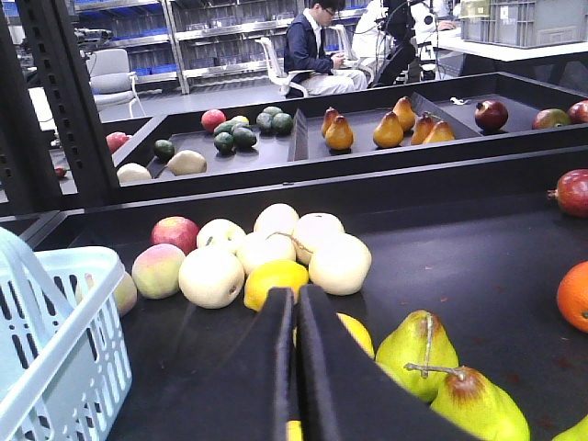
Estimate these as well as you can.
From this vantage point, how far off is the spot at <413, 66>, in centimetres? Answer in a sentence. From the viewpoint of this photo, the spot at <413, 66> is 241.1 cm away.
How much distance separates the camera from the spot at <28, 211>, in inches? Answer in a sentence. The spot at <28, 211> has a depth from the camera of 33.5 in.
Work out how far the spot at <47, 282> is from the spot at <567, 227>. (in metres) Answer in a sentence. The vector from the spot at <47, 282> to the spot at <567, 227> has a length of 0.699 m.
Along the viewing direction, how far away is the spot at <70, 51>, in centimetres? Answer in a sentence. In this image, the depth of the spot at <70, 51> is roughly 77.2 cm.
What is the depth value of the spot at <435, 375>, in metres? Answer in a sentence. The distance from the camera to the spot at <435, 375> is 0.398 m.
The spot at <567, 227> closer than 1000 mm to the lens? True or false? true
